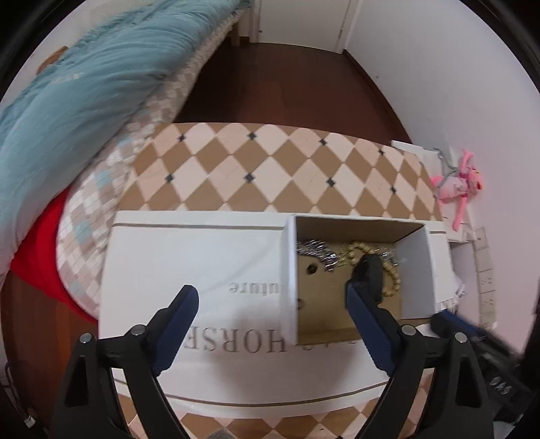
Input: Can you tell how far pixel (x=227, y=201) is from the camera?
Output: 27.1 cm
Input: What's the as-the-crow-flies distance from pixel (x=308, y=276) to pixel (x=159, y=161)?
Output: 28.4 cm
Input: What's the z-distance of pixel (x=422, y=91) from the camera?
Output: 71.6 cm
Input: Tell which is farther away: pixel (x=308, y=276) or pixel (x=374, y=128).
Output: Pixel (x=374, y=128)
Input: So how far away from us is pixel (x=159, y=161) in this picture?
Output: 28.6 cm
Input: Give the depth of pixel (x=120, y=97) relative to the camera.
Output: 22.4 cm
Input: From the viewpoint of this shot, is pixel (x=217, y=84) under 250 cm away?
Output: Yes
